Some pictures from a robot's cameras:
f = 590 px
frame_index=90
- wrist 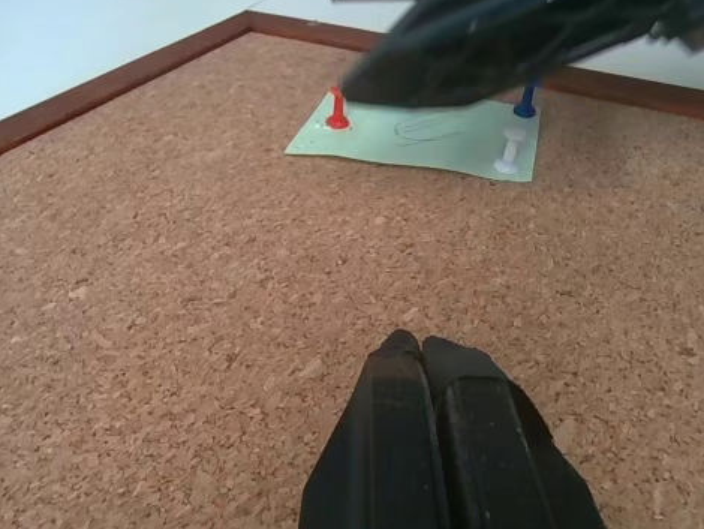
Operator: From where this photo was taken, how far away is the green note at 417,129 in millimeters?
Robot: 191mm
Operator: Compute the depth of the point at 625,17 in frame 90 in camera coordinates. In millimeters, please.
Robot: 135mm
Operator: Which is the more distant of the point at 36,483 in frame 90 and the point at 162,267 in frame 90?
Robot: the point at 162,267 in frame 90
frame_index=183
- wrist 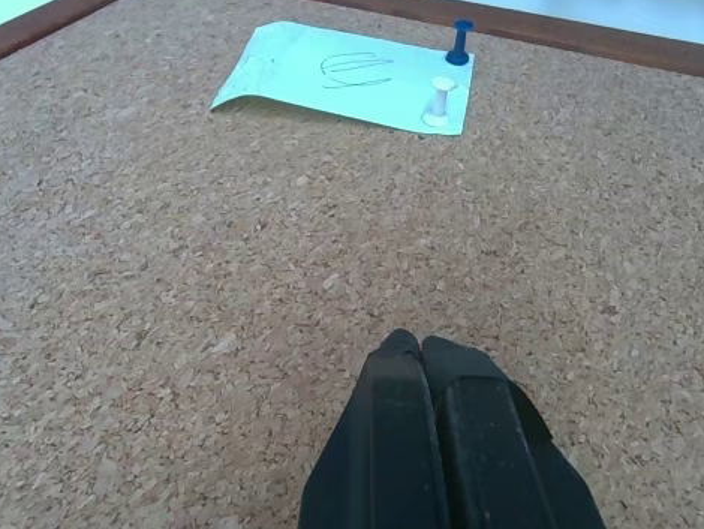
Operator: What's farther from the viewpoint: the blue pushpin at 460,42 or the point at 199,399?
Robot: the blue pushpin at 460,42
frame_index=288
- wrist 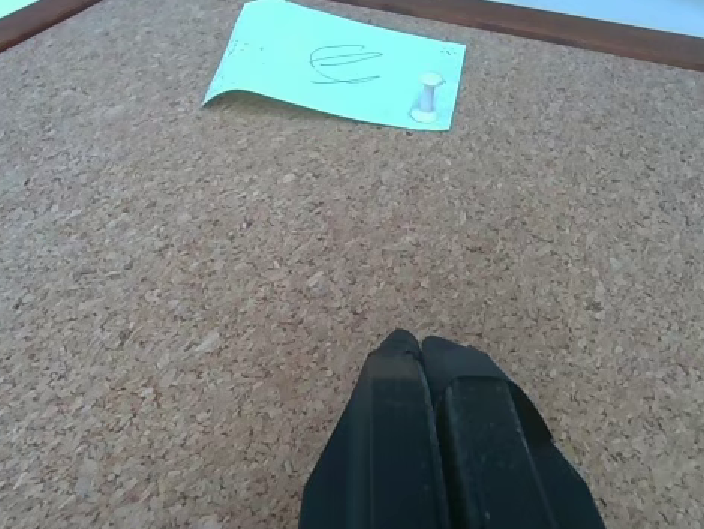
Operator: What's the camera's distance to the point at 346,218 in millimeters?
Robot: 137mm
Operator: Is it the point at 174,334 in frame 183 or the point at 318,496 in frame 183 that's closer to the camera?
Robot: the point at 318,496 in frame 183
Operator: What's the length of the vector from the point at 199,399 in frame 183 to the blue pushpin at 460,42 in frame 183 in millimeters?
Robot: 142mm
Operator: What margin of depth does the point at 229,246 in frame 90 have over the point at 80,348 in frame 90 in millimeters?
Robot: 25mm
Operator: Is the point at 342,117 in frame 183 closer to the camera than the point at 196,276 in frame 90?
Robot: no
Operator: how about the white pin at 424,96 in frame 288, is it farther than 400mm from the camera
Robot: no
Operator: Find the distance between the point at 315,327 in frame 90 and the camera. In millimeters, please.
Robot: 126mm
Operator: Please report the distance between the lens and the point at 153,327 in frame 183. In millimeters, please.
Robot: 116mm
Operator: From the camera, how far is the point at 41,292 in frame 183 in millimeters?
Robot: 123mm
